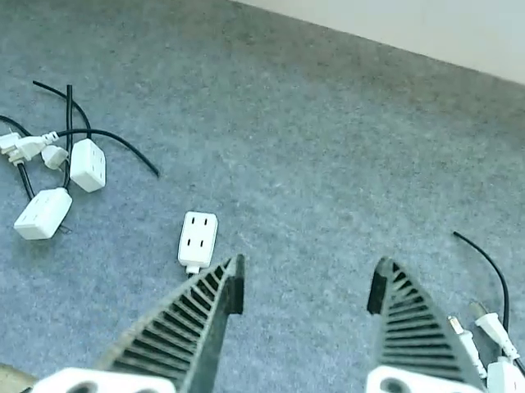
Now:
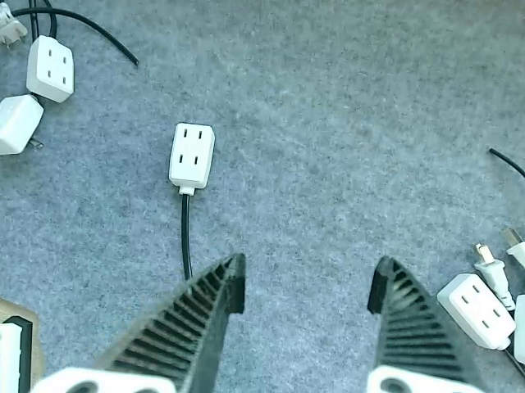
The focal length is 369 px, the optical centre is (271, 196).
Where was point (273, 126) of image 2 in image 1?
[268, 213]
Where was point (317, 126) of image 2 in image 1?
[305, 213]
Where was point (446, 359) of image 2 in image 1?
on the gripper
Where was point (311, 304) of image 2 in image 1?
[303, 373]
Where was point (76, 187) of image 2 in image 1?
[95, 267]
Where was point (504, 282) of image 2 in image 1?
[474, 351]
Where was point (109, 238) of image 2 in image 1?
[121, 313]
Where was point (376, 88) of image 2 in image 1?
[354, 181]
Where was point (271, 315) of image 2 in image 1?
[266, 385]
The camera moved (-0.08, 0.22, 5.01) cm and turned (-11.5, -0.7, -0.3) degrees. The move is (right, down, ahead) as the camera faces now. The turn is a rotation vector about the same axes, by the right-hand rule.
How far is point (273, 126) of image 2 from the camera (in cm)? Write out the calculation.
In image 1: (268, 213)
Lens distortion: small
Corrected for the turn = (268, 213) rotated by (11.5, 0.7, 0.3) degrees = (273, 138)
Disparity in y = 138 − 126 = 12 px
Pixels from centre = 138 − 196 = -58 px
Depth = (focal length × move down − pixels from centre × move ahead) / disparity = (369 × 0.22 − (-58) × 5.01) / 12 = (81.18 − (-290.58)) / 12 = 371.76 / 12 = 31.0 cm
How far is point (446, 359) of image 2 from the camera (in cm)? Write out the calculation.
In image 1: it moves with the camera, so can't triangulate
Depth by eye ≈ 8.3 cm
